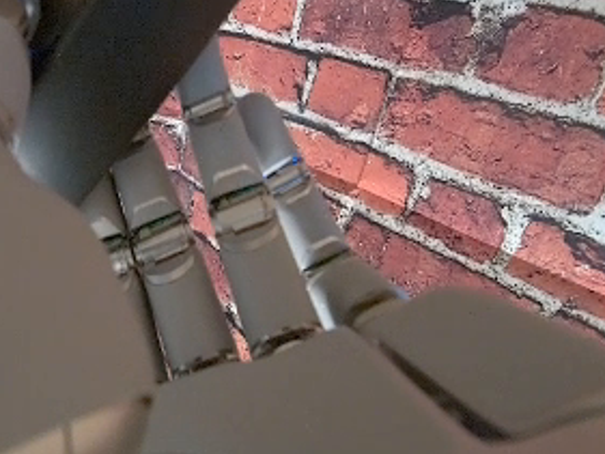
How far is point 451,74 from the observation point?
1.706 ft

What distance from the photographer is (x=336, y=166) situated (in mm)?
595

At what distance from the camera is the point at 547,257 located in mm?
505

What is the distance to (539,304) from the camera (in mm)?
506

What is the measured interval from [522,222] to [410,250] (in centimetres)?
9.5

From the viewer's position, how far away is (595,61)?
18.24 inches

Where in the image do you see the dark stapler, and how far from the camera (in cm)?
[106,22], 10.1 cm

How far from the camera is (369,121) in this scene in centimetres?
56.8

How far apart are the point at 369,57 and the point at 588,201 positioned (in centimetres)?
22.4

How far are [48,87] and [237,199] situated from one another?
51 mm

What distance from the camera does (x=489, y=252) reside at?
20.71 inches

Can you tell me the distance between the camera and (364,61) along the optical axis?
562 mm

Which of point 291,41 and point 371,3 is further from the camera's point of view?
point 291,41

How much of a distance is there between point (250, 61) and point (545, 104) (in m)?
0.311

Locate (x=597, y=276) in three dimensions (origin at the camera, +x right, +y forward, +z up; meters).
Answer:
(0.223, 0.490, -0.039)

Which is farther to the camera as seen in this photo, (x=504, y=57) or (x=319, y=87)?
(x=319, y=87)

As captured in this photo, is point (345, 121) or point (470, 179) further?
point (345, 121)

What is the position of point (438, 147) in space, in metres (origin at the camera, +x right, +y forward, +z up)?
(0.119, 0.535, 0.070)
